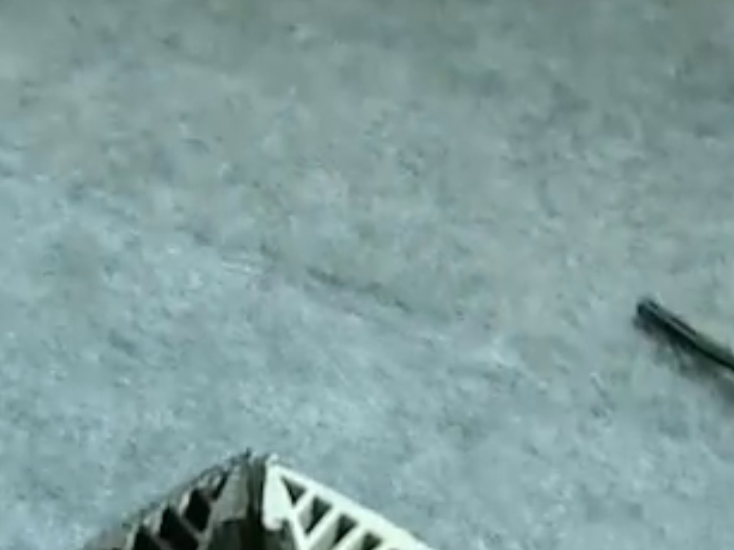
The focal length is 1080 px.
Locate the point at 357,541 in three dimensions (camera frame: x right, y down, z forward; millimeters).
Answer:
(-1, 27, 108)

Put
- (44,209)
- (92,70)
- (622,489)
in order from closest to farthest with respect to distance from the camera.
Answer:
(622,489), (44,209), (92,70)

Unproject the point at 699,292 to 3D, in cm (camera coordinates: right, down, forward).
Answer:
(7.8, 0.4, 25.8)

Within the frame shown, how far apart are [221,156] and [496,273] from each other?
8.1 cm

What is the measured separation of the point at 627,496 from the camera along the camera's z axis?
226 mm

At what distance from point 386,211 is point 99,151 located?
0.081m

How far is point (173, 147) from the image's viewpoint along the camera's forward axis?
0.292 m

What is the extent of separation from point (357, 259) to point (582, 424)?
0.223ft

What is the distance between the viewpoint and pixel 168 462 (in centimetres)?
23.4

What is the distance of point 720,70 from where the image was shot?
0.993ft

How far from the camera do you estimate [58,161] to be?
0.951ft

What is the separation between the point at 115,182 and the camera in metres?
0.284

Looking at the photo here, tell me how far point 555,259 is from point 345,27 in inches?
4.02

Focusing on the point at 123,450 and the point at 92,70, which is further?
the point at 92,70

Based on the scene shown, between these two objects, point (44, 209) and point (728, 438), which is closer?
point (728, 438)

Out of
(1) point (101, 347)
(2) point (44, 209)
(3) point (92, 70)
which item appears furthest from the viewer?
(3) point (92, 70)

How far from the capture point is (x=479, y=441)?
235 millimetres

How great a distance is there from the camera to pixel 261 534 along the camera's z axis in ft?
0.389

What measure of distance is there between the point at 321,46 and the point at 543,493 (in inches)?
5.93

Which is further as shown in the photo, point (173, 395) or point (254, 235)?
point (254, 235)

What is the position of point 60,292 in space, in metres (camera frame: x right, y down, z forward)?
(-0.076, 0.004, 0.263)

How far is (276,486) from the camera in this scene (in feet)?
0.400

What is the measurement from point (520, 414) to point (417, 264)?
0.048m
